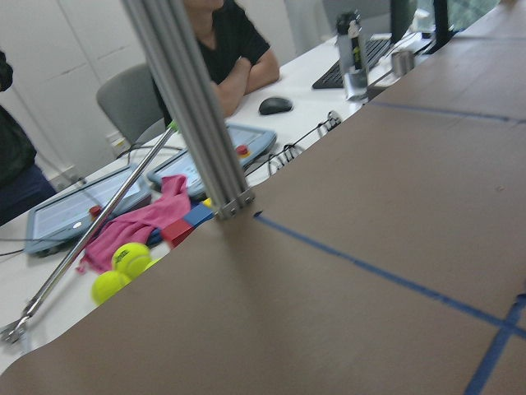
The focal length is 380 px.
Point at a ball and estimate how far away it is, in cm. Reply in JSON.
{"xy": [130, 259], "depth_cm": 77.0}
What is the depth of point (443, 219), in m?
0.532
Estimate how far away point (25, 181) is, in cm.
121.1
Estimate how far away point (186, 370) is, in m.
0.413
